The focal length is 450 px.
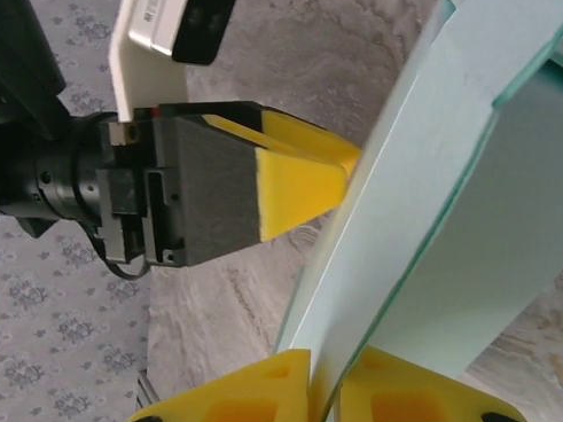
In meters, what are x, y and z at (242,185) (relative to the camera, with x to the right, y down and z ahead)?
(-0.014, -0.010, 0.167)

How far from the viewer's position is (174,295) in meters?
0.59

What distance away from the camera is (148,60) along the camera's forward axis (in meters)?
0.20

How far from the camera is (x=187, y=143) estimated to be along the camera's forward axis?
17.0 centimetres

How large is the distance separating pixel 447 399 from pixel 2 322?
0.75 meters

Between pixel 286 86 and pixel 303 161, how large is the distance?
0.19 m

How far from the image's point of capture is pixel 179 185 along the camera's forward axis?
17.8 cm

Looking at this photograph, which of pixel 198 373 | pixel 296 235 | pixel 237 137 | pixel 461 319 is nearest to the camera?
pixel 461 319

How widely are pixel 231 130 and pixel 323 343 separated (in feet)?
0.35

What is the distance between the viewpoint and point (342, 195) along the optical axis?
17.7 cm

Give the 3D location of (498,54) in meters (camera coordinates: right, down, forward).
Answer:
(0.031, -0.023, 0.061)

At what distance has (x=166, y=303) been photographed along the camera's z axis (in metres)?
0.62

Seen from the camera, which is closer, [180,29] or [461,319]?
[461,319]

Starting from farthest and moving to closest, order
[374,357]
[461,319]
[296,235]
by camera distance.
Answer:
1. [296,235]
2. [461,319]
3. [374,357]

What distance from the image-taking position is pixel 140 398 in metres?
0.74

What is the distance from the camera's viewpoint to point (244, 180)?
0.17 meters

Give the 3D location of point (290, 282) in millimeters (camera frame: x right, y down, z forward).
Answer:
(7, 51, 322)

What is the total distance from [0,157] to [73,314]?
0.54 m

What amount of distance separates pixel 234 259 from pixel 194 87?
0.783ft

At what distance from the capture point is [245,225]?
170 millimetres

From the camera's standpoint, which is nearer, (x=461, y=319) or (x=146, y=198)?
(x=461, y=319)

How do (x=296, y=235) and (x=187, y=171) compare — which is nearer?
(x=187, y=171)

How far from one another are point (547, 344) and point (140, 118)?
187mm
